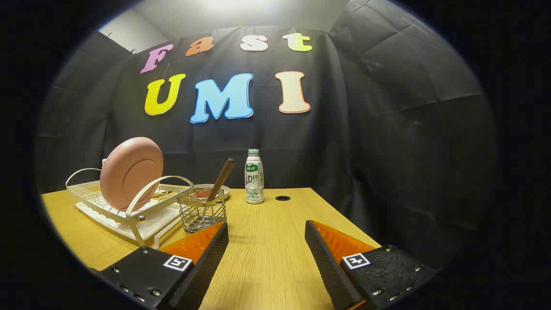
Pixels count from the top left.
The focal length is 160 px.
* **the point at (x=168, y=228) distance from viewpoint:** 23.0 cm
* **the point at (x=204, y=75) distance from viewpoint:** 73.4 cm
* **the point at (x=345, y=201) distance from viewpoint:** 73.6 cm
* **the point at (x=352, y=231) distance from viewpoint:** 26.0 cm
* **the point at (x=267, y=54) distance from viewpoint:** 74.3 cm
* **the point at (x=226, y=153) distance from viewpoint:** 73.4 cm
